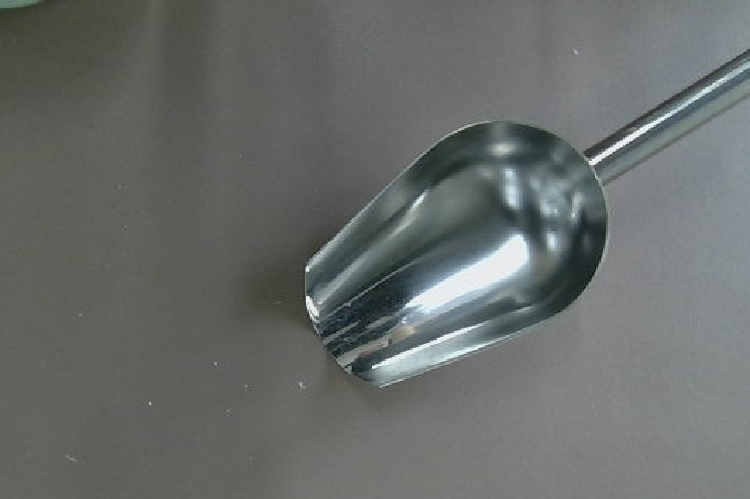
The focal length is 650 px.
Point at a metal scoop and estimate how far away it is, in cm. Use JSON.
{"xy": [465, 245], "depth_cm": 31.2}
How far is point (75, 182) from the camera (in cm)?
33.2
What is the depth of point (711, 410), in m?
0.338
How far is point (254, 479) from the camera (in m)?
0.328
